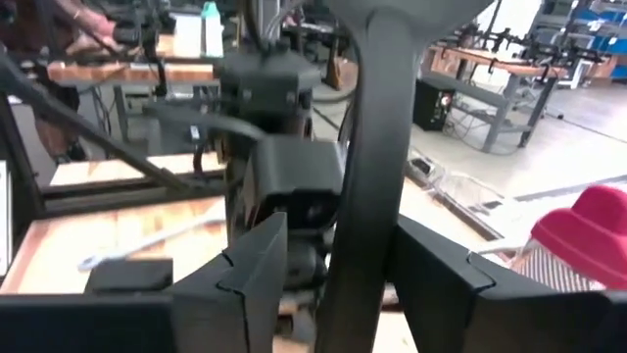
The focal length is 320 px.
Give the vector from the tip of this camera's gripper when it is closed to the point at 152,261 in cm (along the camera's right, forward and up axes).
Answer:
(-8.9, 4.6, -2.4)

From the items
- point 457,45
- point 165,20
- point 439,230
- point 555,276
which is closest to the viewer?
point 555,276

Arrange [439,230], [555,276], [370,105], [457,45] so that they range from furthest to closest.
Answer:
[457,45] > [439,230] > [555,276] > [370,105]

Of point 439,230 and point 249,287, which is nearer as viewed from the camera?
point 249,287

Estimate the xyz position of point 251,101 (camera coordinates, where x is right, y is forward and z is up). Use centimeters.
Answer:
(-3.7, 19.2, 4.4)

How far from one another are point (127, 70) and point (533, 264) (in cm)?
151.1

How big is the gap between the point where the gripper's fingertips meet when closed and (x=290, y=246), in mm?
67

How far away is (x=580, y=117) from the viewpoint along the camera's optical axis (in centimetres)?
411.9

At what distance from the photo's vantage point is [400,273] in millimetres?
91

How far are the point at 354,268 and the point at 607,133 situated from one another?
16.805 ft

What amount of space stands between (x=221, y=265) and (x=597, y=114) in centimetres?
583.8

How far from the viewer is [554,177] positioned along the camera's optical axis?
2.778 metres

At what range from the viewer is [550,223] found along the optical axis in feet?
0.887

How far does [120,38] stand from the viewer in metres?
1.399

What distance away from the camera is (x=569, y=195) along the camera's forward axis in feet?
8.280

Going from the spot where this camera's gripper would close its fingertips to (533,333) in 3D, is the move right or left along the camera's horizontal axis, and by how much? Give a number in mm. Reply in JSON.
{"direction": "right", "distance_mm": 21}

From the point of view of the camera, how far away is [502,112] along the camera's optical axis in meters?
3.063

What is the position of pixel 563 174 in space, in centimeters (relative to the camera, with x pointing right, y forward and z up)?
(228.9, 287.3, 1.1)

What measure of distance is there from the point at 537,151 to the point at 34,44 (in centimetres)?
404.5

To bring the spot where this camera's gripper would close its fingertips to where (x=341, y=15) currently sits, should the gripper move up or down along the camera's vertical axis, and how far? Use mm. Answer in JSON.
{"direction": "up", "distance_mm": 64}

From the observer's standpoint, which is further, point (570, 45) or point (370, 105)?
point (570, 45)

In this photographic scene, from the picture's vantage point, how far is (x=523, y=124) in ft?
11.207

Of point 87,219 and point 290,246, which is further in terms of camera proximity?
point 87,219

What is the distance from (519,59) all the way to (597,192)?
3774mm

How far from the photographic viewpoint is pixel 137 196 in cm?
55.5

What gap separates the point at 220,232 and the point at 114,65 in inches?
47.26

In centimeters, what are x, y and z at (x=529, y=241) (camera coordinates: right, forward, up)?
(19.8, 28.8, -6.0)
